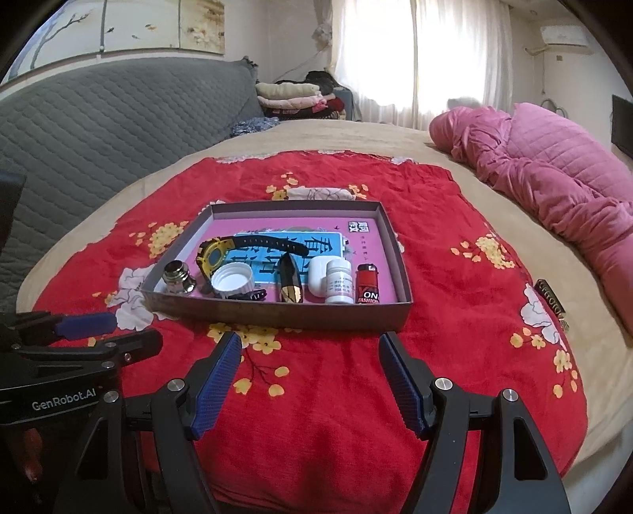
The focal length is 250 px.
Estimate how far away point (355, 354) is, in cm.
21.5
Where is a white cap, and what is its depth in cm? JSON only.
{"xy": [232, 279], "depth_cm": 27.3}
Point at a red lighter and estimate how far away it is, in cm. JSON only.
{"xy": [368, 272], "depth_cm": 27.4}
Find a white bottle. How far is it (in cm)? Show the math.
Location: (339, 284)
Opposite edges: (325, 280), (352, 280)
Apparent size = 352 - 325 = 27 px
Physical size: about 2.5 cm
Distance = focal length * physical size / apparent size = 250 * 2.5 / 27 = 23.1 cm
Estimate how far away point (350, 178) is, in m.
0.552
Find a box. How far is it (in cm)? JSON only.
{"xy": [269, 216], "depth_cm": 40.4}
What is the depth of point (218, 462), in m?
0.132
